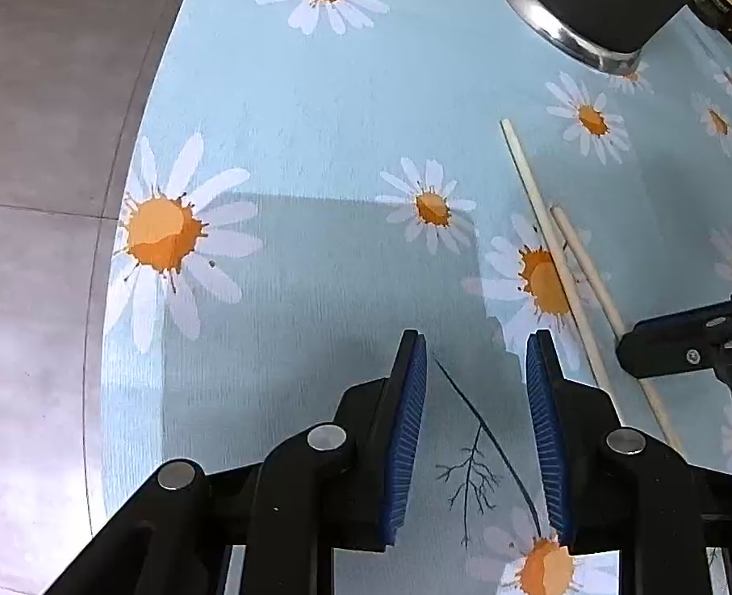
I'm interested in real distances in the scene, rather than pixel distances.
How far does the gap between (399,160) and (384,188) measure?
1.4cm

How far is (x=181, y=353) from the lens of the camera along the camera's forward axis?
5.11 inches

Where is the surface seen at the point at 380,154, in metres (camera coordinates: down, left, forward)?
(-0.050, -0.004, 0.172)

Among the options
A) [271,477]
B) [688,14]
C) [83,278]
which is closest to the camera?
[271,477]

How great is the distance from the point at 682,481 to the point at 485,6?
0.246m

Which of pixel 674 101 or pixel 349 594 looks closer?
pixel 349 594

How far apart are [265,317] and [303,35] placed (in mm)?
114

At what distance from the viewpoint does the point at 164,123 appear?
148mm

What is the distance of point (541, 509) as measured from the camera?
0.145 m

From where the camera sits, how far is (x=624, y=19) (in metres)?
0.216

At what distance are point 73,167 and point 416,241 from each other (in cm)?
112.4

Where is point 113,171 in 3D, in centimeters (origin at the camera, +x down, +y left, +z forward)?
(-26.0, 60.2, 103.1)

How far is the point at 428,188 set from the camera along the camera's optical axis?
0.173 meters

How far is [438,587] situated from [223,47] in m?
0.193

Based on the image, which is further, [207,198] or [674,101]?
[674,101]

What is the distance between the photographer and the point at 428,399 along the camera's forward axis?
148 millimetres

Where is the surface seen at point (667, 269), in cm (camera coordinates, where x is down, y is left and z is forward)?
(-1.0, -14.0, 20.3)

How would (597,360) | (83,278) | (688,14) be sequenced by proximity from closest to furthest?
(597,360), (688,14), (83,278)

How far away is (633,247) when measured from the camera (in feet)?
0.654

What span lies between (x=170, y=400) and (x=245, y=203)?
6.3cm

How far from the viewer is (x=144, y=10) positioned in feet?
3.798

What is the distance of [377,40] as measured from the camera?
0.190m

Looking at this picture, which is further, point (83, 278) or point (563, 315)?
point (83, 278)
